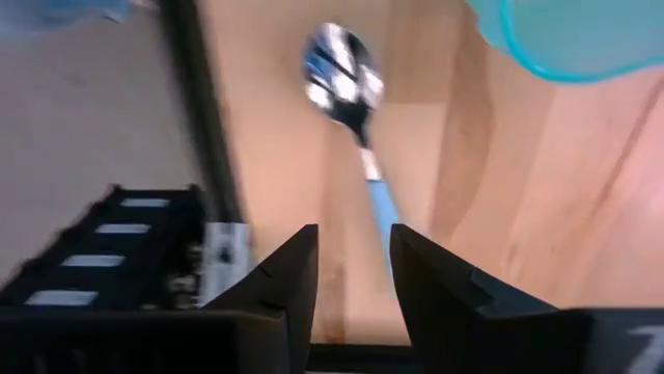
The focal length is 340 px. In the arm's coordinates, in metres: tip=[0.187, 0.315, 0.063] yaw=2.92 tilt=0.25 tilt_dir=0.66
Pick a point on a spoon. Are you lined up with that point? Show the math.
Spoon: pixel (344, 83)
Spot straight below the gripper: (374, 160)
Offset right in the picture ≈ -0.014 m
Offset up in the picture ≈ 0.038 m
Picture right, in the arm's axes = (cos(yaw), sin(yaw)) = (cos(2.92), sin(2.92)) = (-0.976, 0.220)
Picture up, in the arm's axes = (-sin(yaw), cos(yaw)) = (-0.220, -0.976)
Move = offset right * picture right + offset up * picture up = -0.014 * (-0.976, 0.220) + 0.038 * (-0.220, -0.976) = (0.005, -0.040) m
Target = tip + move = (0.187, 0.315) + (0.005, -0.040) = (0.192, 0.275) m
Length of the move = sqrt(0.005^2 + (-0.040)^2) = 0.040 m
Lined up (within 0.02 m)? 0.040 >= 0.02, so no
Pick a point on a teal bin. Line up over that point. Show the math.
Teal bin: pixel (547, 32)
Spot straight below the gripper: (374, 160)
Offset right in the picture ≈ 0.060 m
Offset up in the picture ≈ 0.057 m
Picture right, in the arm's axes = (cos(yaw), sin(yaw)) = (cos(2.92), sin(2.92)) = (-0.976, 0.220)
Picture up, in the arm's axes = (-sin(yaw), cos(yaw)) = (-0.220, -0.976)
Move = offset right * picture right + offset up * picture up = 0.060 * (-0.976, 0.220) + 0.057 * (-0.220, -0.976) = (-0.071, -0.042) m
Target = tip + move = (0.187, 0.315) + (-0.071, -0.042) = (0.116, 0.273) m
Length of the move = sqrt((-0.071)^2 + (-0.042)^2) = 0.082 m
Lined up before moving (within 0.02 m)? 0.082 >= 0.02, so no
